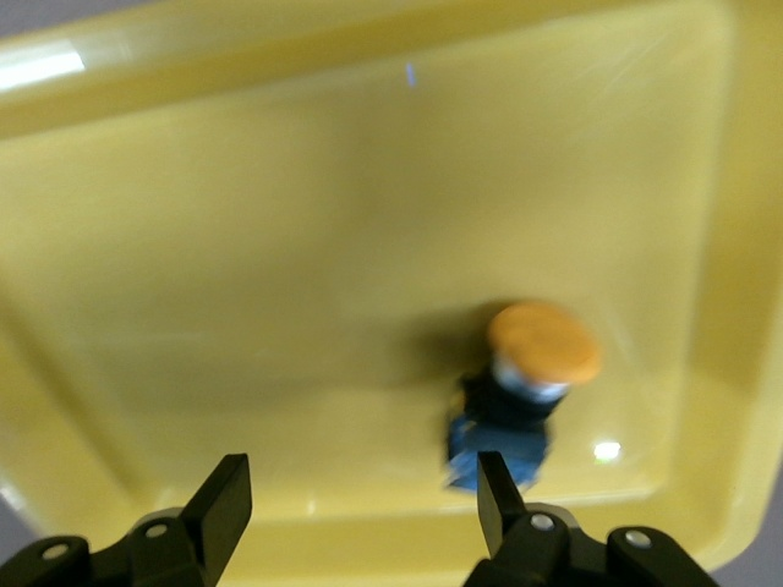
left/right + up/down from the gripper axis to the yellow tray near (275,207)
You'd move 3.1 cm to the left and 9.0 cm up.

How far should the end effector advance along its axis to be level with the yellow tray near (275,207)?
Close to 1.4 cm.

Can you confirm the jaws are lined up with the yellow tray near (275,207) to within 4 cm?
No

